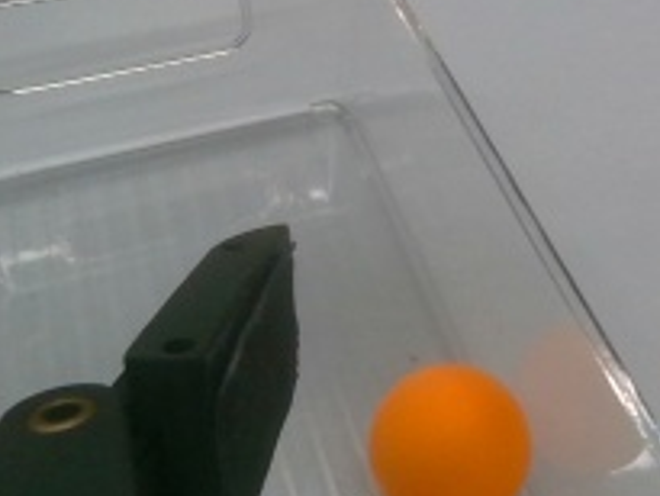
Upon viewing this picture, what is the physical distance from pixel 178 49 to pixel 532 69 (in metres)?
0.148

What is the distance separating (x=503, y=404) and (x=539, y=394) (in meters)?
0.049

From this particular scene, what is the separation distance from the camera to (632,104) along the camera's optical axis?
0.276m

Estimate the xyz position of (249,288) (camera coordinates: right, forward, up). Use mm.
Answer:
(-9, 85, -5)

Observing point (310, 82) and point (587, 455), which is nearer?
point (587, 455)

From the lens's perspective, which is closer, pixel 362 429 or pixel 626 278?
pixel 362 429

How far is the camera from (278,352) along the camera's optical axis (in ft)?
0.301

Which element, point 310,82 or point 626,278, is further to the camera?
point 310,82

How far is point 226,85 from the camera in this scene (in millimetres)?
283

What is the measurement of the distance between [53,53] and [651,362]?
0.837 ft

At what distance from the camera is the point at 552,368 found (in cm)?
21.3

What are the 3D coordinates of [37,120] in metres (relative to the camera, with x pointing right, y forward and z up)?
(-0.101, 0.259, 0.045)

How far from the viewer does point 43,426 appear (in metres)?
0.069

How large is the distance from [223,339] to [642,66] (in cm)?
27.5

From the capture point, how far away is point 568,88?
0.281 meters

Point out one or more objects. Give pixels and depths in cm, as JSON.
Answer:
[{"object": "bin", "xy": [217, 359], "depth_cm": 7.2}]

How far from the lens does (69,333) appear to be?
0.743 ft

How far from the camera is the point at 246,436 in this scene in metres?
0.080
